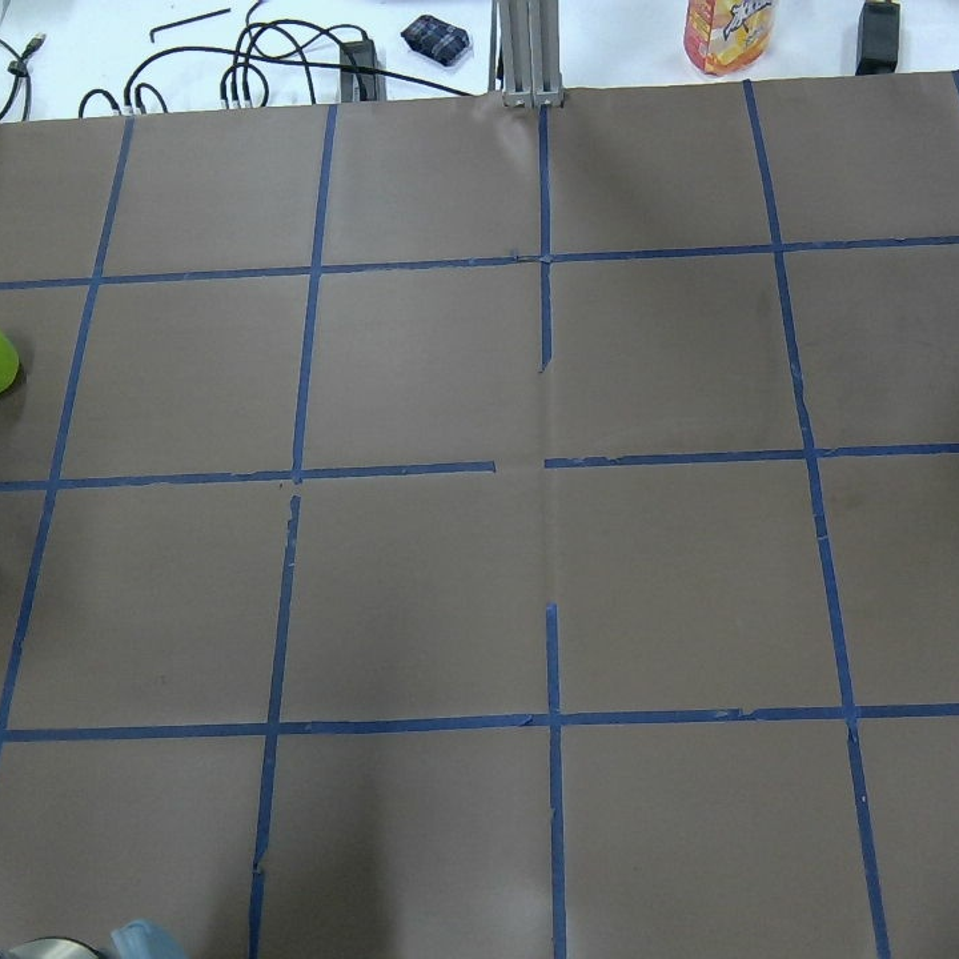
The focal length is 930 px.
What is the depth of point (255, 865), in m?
0.749
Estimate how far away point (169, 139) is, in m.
1.084
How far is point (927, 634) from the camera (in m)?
0.798
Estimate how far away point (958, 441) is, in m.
0.869
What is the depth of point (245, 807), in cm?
77.1
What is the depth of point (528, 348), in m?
0.939
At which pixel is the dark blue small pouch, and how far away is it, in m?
(441, 43), 1.206 m
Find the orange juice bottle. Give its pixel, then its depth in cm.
(719, 36), 116.1 cm
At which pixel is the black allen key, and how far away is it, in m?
(212, 15), 1.285 m
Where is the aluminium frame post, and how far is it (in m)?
(530, 29), 0.975 m
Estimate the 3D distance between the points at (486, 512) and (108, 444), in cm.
38.5
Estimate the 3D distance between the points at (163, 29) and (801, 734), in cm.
121.8
